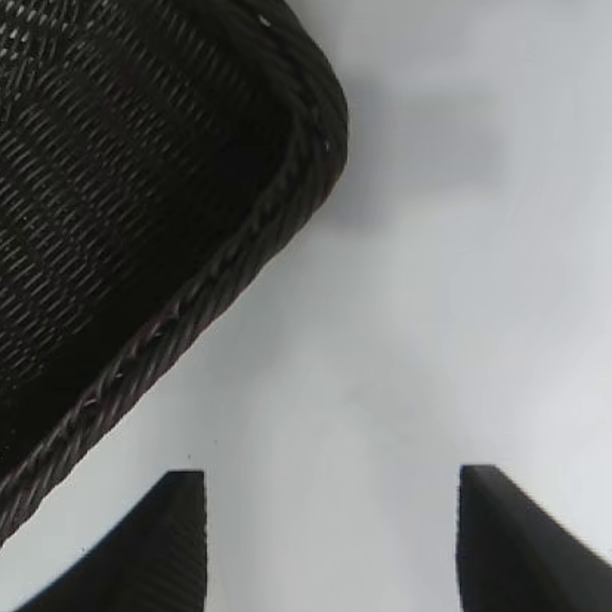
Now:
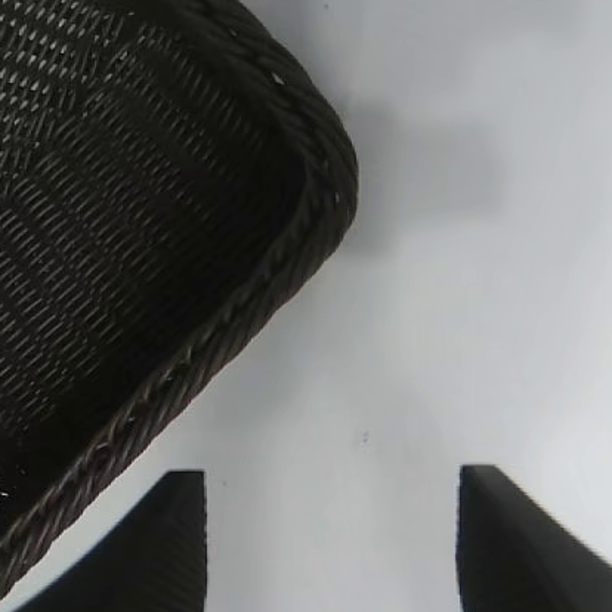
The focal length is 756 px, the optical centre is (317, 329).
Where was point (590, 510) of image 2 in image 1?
[582, 467]
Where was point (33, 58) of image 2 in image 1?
[11, 3]
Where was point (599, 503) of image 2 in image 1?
[591, 460]
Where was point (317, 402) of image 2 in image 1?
[307, 360]
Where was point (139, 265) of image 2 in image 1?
[126, 221]
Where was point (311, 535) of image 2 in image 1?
[302, 493]
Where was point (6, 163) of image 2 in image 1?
out of view
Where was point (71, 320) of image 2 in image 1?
[58, 277]
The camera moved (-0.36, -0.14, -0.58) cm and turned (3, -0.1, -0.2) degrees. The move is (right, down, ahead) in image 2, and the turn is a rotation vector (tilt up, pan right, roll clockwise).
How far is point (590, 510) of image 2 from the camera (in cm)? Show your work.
Same point in image 1: (582, 467)
Lens distortion: small
Without the rotation = (582, 467) rotated by (-3, 0.1, 0.2) degrees = (586, 509)
Parallax in x = 586 - 590 = -4 px, too small to triangulate
Estimated depth: about 29.3 cm
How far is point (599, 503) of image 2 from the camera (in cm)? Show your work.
Same point in image 1: (591, 460)
Lens distortion: small
Without the rotation = (591, 460) rotated by (-3, 0.1, 0.2) degrees = (595, 502)
Parallax in x = 595 - 599 = -4 px, too small to triangulate
Estimated depth: about 29.2 cm
